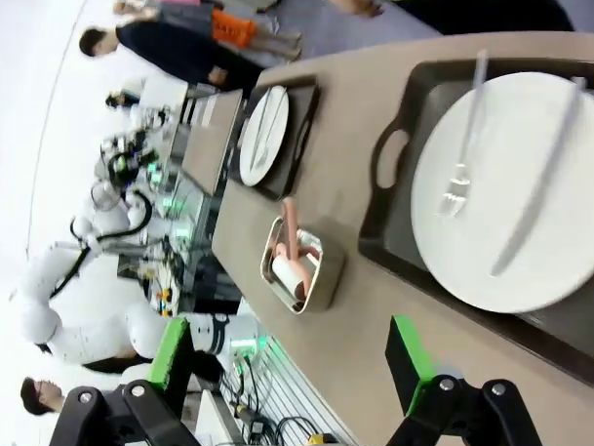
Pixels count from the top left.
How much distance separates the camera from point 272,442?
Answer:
About 34.4 in.
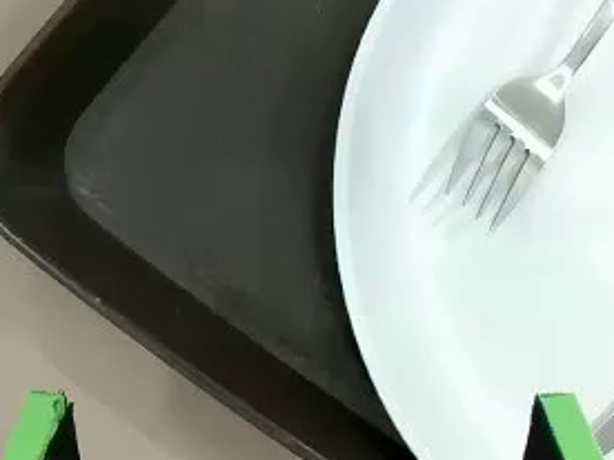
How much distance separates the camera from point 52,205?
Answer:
About 8.9 in.
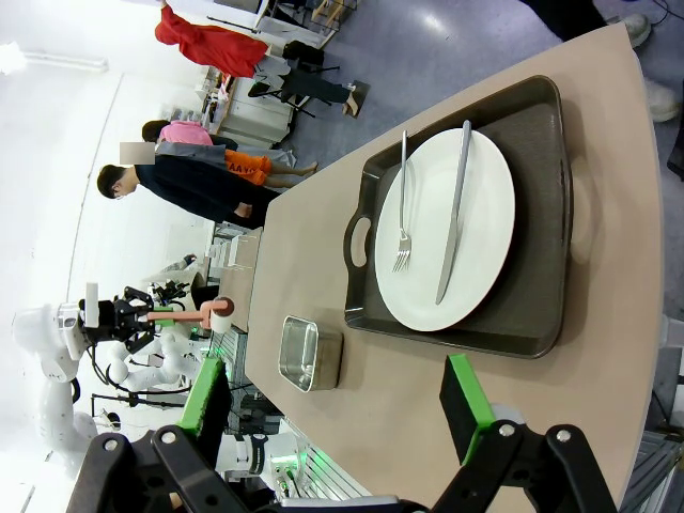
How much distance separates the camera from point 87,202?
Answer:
About 152.2 in.
